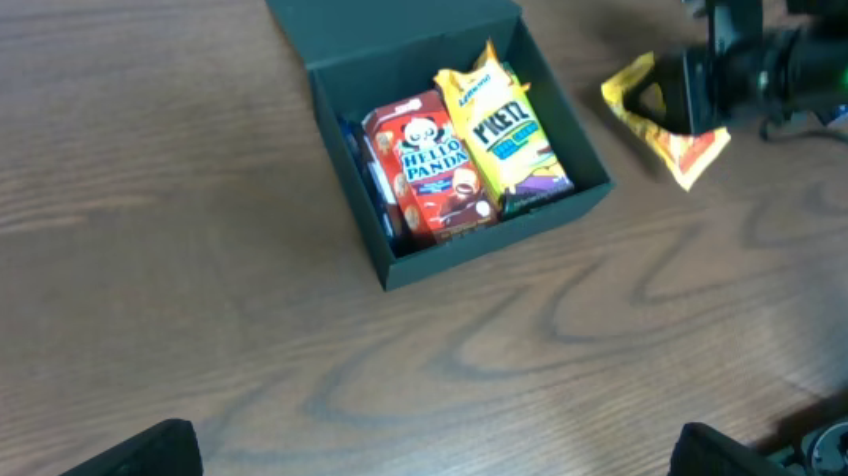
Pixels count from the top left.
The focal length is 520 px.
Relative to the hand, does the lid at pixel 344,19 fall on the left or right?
Left
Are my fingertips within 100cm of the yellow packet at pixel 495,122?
Yes
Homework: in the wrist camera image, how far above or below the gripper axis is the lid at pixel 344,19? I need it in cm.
6.9cm up
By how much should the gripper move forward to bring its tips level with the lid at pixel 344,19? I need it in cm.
Approximately 42.9cm
